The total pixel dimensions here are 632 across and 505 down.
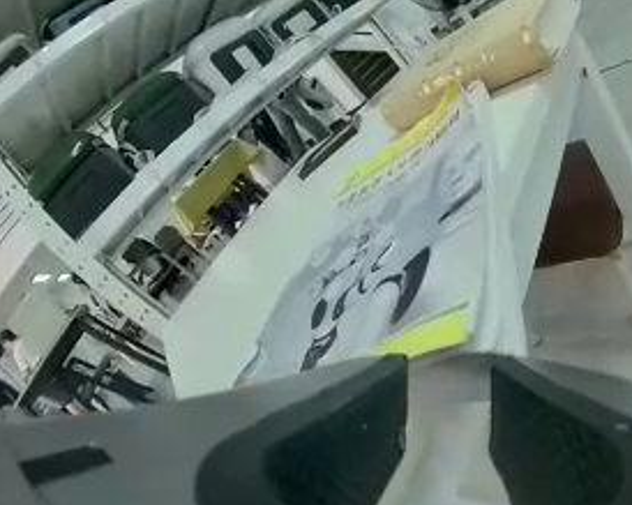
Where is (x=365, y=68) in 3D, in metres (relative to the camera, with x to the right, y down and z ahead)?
(0.546, -2.466, 4.277)

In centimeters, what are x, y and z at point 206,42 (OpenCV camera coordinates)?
(-41.9, -68.5, 110.8)

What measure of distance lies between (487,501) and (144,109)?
139.7 centimetres

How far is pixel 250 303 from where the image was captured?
1.390ft

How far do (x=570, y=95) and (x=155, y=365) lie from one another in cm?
210.0

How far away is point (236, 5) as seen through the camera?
1.428 m

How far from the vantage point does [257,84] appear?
3.299 feet

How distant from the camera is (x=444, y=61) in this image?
0.992ft

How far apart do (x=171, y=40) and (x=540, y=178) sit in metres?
1.588

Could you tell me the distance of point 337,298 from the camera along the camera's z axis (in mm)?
208

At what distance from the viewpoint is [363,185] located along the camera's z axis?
31.5cm

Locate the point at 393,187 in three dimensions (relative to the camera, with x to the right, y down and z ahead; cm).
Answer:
(5.7, -4.8, 25.6)

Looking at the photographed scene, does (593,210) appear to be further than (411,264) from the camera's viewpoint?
Yes

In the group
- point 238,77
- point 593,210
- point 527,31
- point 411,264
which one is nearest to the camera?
point 411,264

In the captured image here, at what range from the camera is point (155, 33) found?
46.22 inches

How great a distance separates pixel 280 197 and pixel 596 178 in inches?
24.77

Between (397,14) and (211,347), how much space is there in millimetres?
2178

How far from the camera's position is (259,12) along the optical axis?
1.185 metres

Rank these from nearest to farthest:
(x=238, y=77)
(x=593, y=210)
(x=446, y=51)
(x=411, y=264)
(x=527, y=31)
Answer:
1. (x=411, y=264)
2. (x=527, y=31)
3. (x=446, y=51)
4. (x=593, y=210)
5. (x=238, y=77)

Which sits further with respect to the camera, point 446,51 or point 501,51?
point 446,51

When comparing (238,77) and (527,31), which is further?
(238,77)

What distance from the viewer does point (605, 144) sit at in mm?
356

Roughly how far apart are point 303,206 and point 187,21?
123.7 cm
